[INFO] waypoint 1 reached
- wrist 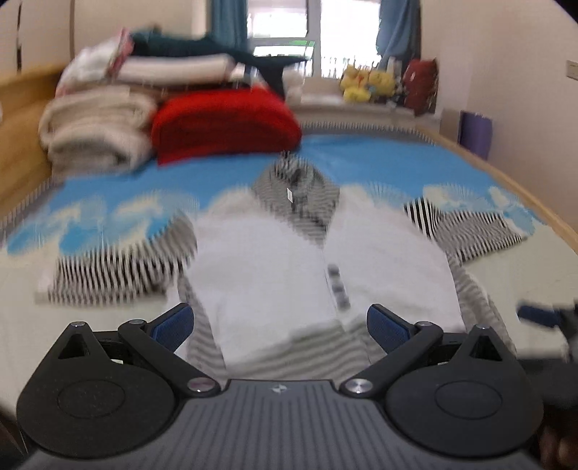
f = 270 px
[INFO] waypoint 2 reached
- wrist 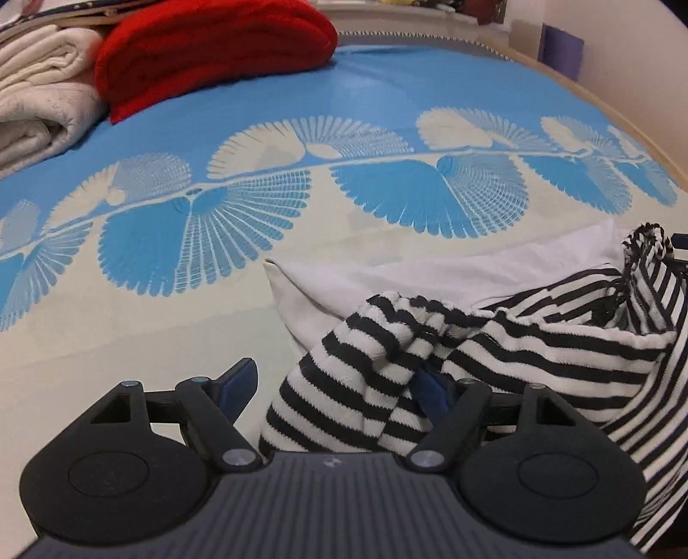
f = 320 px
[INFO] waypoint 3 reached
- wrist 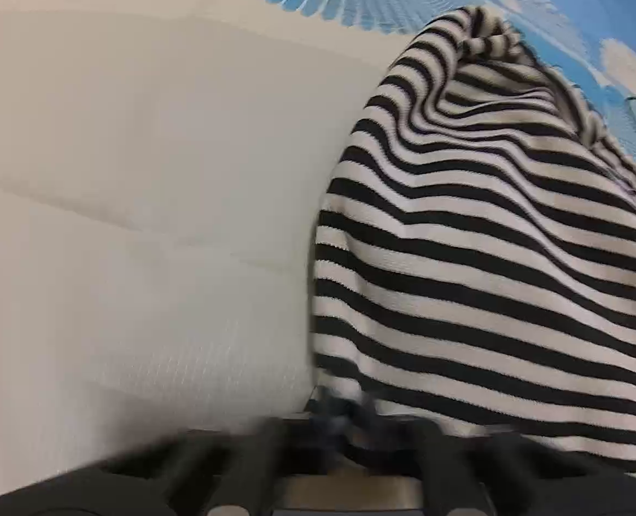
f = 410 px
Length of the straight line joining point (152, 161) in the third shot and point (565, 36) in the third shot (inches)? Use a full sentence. The estimated distance from point (565, 36) in the third shot to point (152, 161) in the third shot is 18.9 inches.
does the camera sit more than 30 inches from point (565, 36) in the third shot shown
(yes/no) no
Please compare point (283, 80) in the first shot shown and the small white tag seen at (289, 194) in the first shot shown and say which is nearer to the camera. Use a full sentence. Measured from the camera, the closer of point (283, 80) in the first shot shown and the small white tag seen at (289, 194) in the first shot shown is the small white tag seen at (289, 194) in the first shot shown.
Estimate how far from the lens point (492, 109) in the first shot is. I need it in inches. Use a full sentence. The estimated depth of point (492, 109) in the first shot from the camera is 40.8 inches.
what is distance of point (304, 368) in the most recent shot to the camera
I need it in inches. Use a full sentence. The camera is separated from point (304, 368) in the most recent shot by 7.8 inches.
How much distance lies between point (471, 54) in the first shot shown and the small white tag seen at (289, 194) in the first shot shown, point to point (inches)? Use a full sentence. The estimated distance from the small white tag seen at (289, 194) in the first shot shown to point (471, 54) in the first shot shown is 62.5 inches.
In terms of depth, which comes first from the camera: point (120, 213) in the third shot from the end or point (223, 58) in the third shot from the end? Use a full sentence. Of point (223, 58) in the third shot from the end and point (120, 213) in the third shot from the end, the one nearer the lens is point (120, 213) in the third shot from the end.
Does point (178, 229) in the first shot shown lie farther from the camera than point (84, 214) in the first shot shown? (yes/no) no
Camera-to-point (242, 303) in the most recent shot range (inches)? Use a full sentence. From where the picture was taken, point (242, 303) in the most recent shot is about 7.9 inches away.
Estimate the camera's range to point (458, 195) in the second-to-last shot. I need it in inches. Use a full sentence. The z-distance from the camera to point (458, 195) in the second-to-last shot is 13.8 inches.
